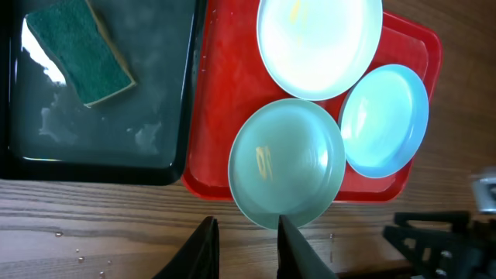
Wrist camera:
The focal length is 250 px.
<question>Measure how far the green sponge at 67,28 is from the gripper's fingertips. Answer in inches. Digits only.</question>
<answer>10.1</answer>
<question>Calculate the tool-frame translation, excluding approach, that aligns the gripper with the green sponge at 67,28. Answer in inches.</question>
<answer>left: 6.6, then up: 2.5</answer>
